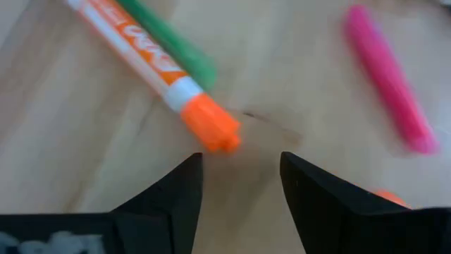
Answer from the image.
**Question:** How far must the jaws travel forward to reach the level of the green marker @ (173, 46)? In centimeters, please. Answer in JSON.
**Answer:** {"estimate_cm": 3.2}

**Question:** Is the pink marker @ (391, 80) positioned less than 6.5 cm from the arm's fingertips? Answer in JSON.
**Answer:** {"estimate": false}

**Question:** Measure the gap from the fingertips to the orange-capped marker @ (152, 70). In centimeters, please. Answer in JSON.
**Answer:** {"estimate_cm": 5.9}

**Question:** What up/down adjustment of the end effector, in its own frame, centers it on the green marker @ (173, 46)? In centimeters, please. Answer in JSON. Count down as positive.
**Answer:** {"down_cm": -5.2}

